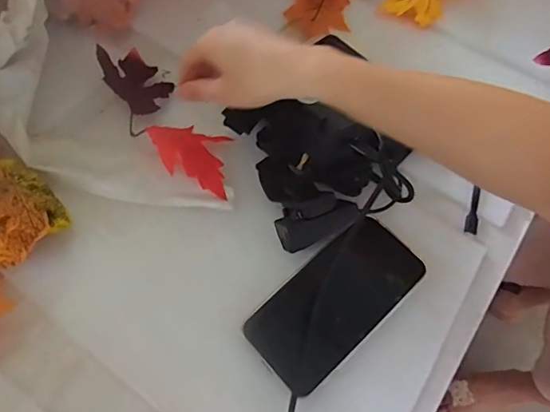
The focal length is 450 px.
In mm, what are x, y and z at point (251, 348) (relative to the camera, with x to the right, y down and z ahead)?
(-21, 112, 364)

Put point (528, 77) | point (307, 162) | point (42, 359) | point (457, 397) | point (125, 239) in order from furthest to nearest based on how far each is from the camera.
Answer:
point (457, 397), point (528, 77), point (307, 162), point (125, 239), point (42, 359)

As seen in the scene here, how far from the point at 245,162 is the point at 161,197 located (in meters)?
0.088

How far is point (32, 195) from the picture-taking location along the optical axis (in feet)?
1.205

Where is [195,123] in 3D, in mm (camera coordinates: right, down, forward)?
(-86, -87, 467)

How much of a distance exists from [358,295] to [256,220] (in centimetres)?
10.8

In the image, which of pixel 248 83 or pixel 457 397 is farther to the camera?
pixel 457 397

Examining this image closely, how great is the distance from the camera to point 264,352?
0.364m

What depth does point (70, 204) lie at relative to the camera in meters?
0.398

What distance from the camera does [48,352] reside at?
0.349 meters

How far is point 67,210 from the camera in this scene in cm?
39.5

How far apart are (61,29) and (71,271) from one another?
29.9 centimetres

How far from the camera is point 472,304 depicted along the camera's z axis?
1.384ft

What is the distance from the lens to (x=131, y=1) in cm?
50.7

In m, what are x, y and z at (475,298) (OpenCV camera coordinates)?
(0.174, 0.080, 0.425)

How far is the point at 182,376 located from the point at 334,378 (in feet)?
0.391

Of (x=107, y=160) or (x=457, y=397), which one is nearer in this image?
(x=107, y=160)

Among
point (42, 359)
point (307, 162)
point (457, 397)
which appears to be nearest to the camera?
point (42, 359)

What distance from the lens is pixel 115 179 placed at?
1.366ft

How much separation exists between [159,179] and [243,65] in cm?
14.5

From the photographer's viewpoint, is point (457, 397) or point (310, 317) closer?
point (310, 317)

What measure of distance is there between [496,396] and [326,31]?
851mm

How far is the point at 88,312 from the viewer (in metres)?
0.366
